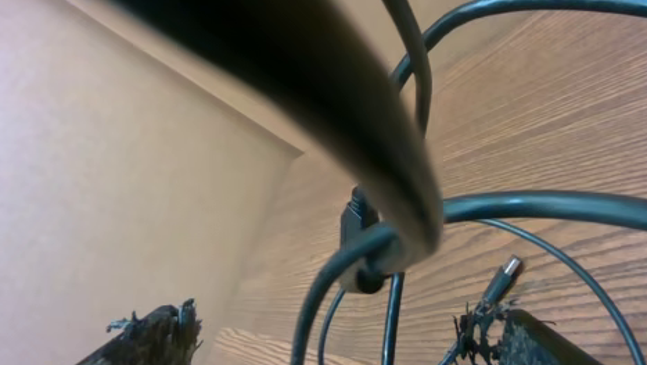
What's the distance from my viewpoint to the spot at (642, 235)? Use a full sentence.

The camera is separated from the spot at (642, 235) by 24.8 centimeters.

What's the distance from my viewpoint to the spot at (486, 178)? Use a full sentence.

The camera is separated from the spot at (486, 178) by 39.6 centimeters.

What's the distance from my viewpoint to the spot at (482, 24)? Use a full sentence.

The camera is separated from the spot at (482, 24) by 50.0 centimeters.

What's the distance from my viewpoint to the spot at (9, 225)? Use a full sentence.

The camera is separated from the spot at (9, 225) by 79.1 centimeters.

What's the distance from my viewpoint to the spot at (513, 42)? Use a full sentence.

The camera is separated from the spot at (513, 42) by 46.4 centimeters.

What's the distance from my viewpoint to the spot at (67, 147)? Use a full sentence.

The camera is separated from the spot at (67, 147) by 85.1 centimeters.

